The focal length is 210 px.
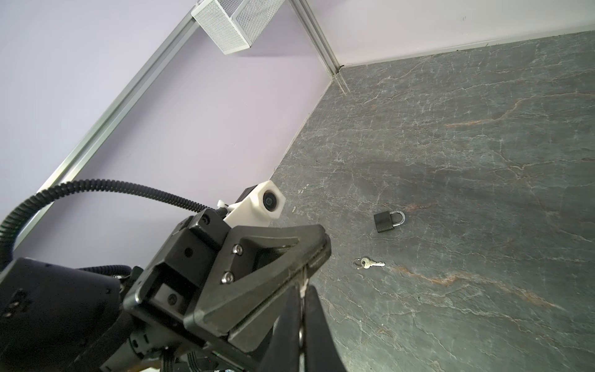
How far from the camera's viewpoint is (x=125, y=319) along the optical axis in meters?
0.129

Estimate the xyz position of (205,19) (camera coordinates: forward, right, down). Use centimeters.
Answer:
(45.7, -20.9, -32.8)

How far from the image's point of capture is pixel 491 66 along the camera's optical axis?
0.401m

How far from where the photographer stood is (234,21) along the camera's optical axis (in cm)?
41.0

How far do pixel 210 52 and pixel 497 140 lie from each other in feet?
2.085

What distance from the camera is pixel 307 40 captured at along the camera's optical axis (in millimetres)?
700

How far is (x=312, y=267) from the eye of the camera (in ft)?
0.402

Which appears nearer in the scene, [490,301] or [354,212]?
[490,301]

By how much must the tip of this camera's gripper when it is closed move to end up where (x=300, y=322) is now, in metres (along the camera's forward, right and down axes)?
(-0.024, 0.001, -0.005)

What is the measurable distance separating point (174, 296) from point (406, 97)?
0.546m

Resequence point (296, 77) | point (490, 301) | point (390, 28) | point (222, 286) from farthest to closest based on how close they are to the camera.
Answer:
point (296, 77) > point (390, 28) > point (490, 301) > point (222, 286)

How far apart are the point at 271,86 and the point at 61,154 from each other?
51.0 cm

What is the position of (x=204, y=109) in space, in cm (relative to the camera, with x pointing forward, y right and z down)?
(55.4, -25.7, -17.3)

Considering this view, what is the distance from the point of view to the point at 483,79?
1.307 ft

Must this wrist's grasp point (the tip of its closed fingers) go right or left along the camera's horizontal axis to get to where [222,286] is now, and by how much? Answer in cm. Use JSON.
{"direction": "left", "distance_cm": 4.5}

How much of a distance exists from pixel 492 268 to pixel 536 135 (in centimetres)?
20.2

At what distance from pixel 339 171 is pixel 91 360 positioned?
17.92 inches

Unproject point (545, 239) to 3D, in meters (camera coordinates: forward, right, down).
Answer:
(0.253, 0.297, 0.069)

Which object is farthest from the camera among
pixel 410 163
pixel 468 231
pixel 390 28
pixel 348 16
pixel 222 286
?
pixel 348 16

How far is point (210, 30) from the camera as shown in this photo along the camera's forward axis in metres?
0.484

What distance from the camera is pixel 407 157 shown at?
414mm

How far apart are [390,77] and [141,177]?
0.674 m

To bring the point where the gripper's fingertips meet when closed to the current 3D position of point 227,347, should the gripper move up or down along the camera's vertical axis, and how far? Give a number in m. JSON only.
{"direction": "down", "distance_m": 0.040}

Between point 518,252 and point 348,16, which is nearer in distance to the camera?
point 518,252

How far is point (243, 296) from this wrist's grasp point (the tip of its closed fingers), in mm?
37

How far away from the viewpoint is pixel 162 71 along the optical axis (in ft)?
1.583

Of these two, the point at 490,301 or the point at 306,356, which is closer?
the point at 306,356
